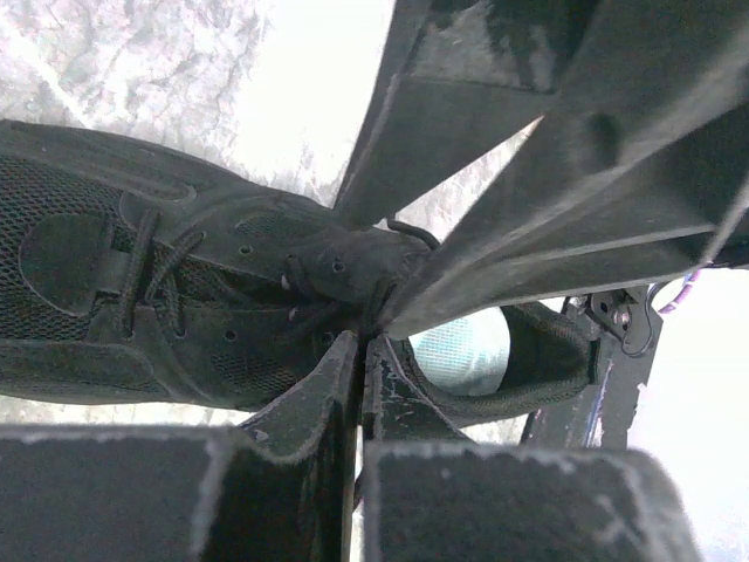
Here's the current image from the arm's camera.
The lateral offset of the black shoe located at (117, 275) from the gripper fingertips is 74 mm left.
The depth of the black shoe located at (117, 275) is 148 mm.
